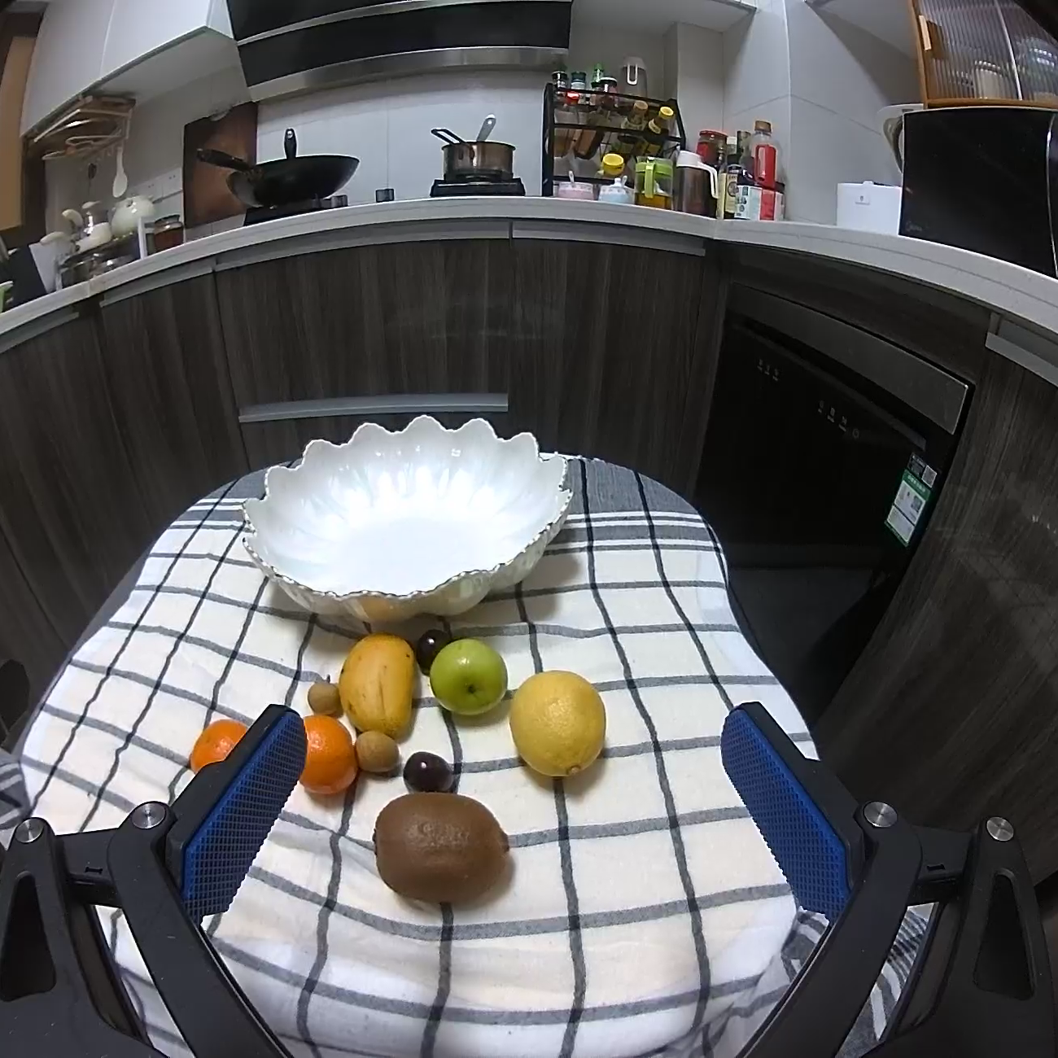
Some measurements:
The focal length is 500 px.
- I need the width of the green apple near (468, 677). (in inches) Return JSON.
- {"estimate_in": 1.9}
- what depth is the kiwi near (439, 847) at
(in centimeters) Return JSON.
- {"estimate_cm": 19.3}
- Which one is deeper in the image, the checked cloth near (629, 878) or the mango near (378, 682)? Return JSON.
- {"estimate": "mango"}
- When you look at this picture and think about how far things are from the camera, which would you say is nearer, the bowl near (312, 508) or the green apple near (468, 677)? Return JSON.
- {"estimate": "green apple"}
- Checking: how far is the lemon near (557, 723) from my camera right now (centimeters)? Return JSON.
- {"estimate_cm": 25.1}
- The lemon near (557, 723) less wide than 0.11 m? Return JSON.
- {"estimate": true}
